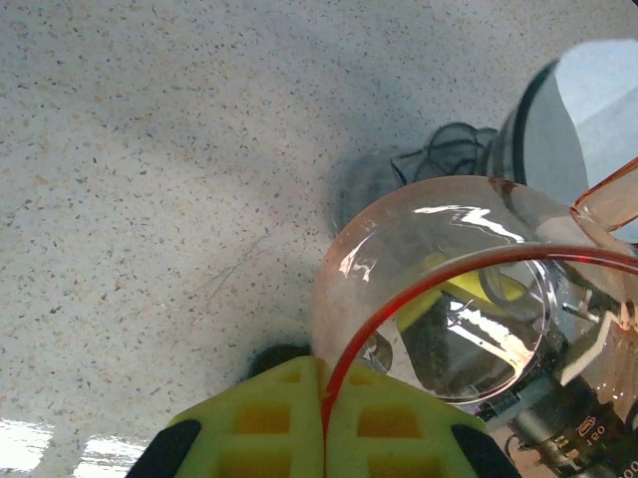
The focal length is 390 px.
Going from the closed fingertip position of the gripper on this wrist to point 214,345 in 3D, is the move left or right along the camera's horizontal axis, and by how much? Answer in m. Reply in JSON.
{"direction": "left", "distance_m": 0.072}

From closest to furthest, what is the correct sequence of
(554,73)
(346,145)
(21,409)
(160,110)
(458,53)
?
(554,73) → (21,409) → (160,110) → (346,145) → (458,53)

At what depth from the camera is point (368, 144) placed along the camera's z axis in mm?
325

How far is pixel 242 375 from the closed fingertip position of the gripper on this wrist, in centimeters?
19.6

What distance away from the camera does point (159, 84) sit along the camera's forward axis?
0.853 feet

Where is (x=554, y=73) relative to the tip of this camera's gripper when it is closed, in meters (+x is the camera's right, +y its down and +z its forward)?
(0.082, -0.093, 0.043)

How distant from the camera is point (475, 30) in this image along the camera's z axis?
0.385m

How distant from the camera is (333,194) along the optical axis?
1.013 feet

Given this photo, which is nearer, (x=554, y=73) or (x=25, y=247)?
(x=554, y=73)

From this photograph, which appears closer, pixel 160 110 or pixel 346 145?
pixel 160 110

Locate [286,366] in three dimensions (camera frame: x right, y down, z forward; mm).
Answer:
(-7, 28, 84)

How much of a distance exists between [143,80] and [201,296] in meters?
0.149

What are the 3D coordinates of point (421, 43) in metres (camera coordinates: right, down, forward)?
(0.094, -0.180, 0.356)

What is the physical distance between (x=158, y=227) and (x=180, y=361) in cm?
9.0

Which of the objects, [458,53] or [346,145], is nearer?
[346,145]

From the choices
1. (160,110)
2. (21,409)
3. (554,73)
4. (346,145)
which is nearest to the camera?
(554,73)

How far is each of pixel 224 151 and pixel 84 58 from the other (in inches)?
4.02

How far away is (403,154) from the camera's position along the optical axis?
339mm

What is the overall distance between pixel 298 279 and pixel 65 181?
0.539ft

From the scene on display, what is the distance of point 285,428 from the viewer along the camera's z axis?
69 millimetres

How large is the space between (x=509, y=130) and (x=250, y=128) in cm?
19.0

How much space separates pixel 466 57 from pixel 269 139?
0.227m

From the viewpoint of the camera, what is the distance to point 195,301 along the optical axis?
0.261 metres

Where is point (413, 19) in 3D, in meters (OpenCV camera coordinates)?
(0.087, -0.201, 0.354)

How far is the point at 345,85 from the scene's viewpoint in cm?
32.0

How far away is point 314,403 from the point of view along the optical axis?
0.226 feet

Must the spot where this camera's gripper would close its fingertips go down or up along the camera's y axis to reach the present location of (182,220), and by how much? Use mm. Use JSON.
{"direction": "up", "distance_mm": 46}
